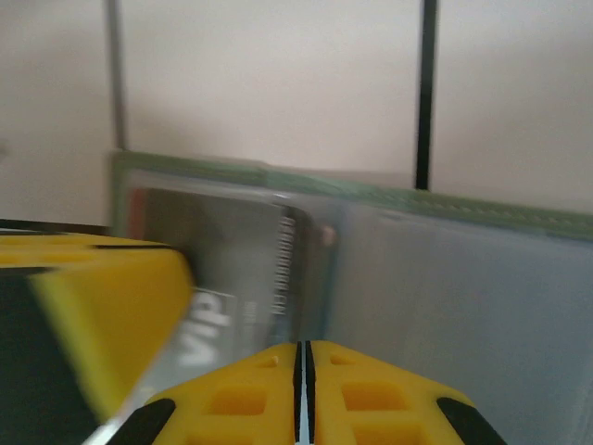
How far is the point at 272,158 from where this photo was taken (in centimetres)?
10.9

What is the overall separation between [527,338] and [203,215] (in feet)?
0.291

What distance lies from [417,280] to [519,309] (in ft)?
0.077

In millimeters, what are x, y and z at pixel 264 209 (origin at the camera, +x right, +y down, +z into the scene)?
(-9, -4, 100)

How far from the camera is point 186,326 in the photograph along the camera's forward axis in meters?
0.110

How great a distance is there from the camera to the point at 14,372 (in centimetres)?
6.7

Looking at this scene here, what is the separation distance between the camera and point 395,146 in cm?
9.7

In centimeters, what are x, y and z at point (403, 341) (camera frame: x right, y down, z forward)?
(2.8, 3.0, 9.6)

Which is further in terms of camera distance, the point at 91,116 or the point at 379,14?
the point at 91,116

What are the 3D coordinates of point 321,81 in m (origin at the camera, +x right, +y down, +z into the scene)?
(0.007, -0.040, 0.101)

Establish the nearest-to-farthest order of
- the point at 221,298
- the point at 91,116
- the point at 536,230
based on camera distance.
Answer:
the point at 536,230 → the point at 221,298 → the point at 91,116

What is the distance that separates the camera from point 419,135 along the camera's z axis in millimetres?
94

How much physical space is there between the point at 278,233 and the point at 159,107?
0.061m

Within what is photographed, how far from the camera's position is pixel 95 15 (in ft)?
0.404

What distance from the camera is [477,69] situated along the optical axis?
0.088m

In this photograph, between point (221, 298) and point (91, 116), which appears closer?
point (221, 298)

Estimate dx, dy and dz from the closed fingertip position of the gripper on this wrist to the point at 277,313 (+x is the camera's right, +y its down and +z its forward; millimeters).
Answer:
(-7, -10, 9)

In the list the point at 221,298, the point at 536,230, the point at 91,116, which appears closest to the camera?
the point at 536,230

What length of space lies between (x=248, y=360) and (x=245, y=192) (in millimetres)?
49

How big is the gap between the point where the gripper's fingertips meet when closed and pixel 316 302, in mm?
18

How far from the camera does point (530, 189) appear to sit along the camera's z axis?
8.8 cm

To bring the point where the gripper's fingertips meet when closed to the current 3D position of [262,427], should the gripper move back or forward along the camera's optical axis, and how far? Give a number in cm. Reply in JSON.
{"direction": "back", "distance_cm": 3.7}

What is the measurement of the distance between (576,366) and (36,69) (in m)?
0.193

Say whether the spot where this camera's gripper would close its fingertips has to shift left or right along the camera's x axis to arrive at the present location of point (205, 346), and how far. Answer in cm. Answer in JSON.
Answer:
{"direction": "left", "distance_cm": 2.9}

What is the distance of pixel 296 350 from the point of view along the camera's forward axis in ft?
0.273

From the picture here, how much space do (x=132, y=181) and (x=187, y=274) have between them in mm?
45
